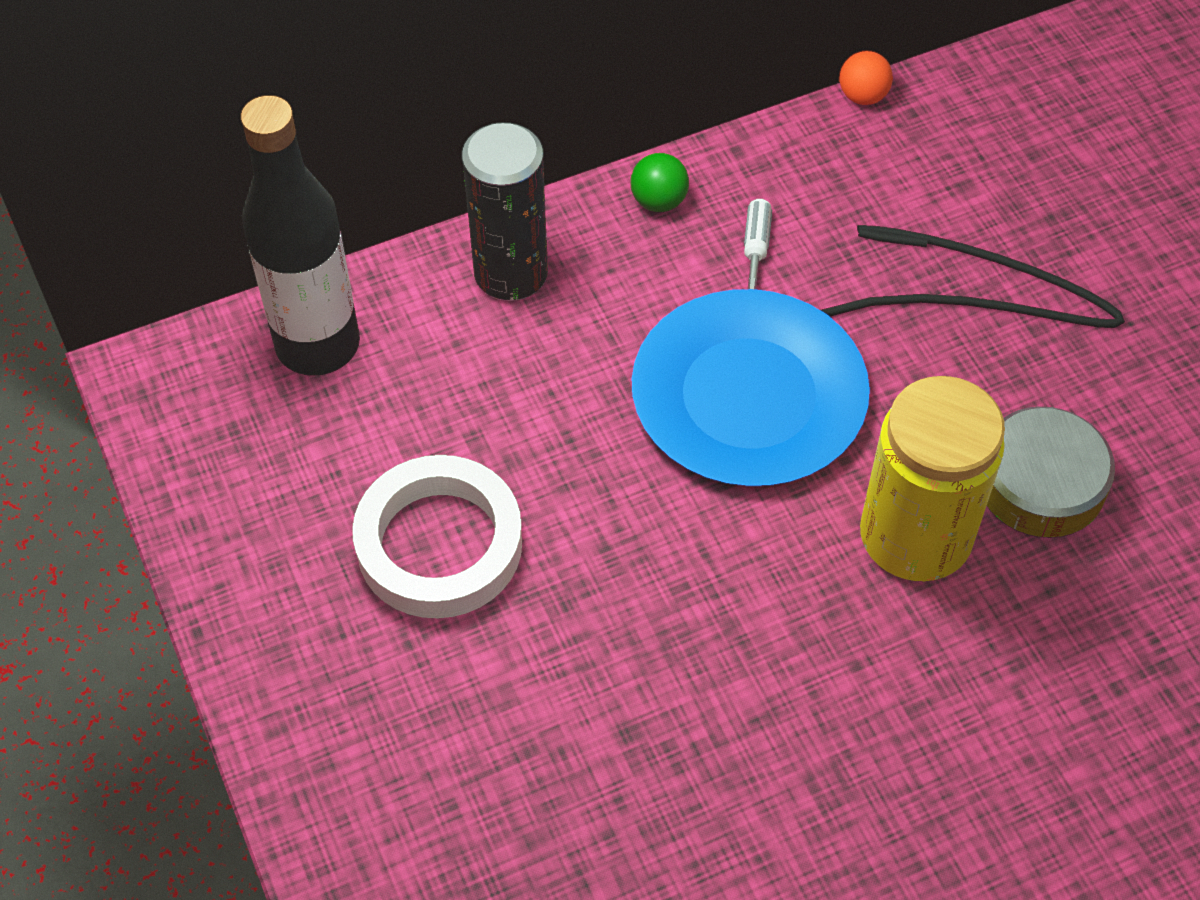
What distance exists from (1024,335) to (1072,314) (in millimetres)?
37

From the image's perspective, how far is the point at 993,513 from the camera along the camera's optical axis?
4.055ft

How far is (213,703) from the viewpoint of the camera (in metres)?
1.171

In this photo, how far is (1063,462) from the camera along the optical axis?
4.008ft

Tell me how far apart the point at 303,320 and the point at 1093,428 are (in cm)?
52.5

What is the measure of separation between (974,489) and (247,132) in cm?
48.2

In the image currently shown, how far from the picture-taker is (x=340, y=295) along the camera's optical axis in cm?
125.0

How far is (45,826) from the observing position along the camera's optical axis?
69.79 inches

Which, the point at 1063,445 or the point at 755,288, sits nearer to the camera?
the point at 1063,445

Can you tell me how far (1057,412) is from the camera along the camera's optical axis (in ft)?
4.076

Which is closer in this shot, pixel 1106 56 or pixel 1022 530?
pixel 1022 530

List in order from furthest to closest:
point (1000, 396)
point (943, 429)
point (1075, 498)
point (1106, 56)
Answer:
1. point (1106, 56)
2. point (1000, 396)
3. point (1075, 498)
4. point (943, 429)

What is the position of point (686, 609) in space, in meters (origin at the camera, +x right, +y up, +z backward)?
(0.055, -0.102, -1.205)

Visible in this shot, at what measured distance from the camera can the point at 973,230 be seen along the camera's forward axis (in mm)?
1369

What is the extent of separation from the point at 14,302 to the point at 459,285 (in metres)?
0.939

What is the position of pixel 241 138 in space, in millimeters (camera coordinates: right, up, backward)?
(-329, 285, -1726)

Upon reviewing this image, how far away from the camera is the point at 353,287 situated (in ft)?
4.408
